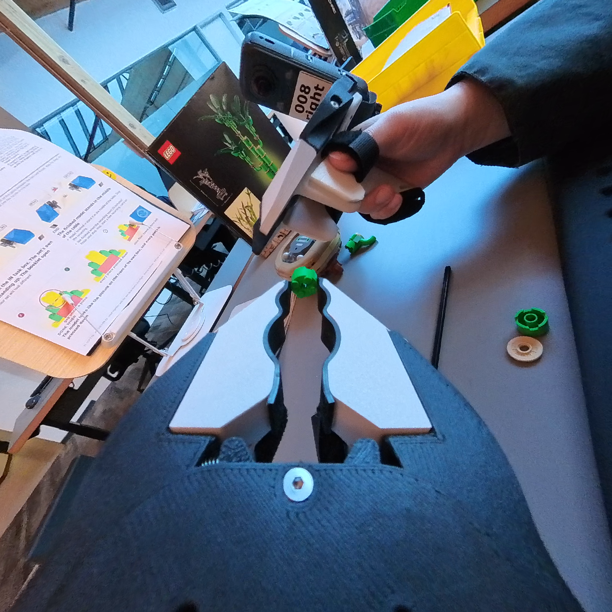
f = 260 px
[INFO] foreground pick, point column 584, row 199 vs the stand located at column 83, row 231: Point column 584, row 199
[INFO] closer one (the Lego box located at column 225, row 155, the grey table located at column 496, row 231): The grey table
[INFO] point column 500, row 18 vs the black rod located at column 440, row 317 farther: Point column 500, row 18
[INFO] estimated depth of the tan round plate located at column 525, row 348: 6.5 inches
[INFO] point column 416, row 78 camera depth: 14.7 inches
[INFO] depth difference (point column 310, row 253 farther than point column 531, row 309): 5.6 inches
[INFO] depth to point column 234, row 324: 3.9 inches
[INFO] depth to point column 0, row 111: 113.2 inches
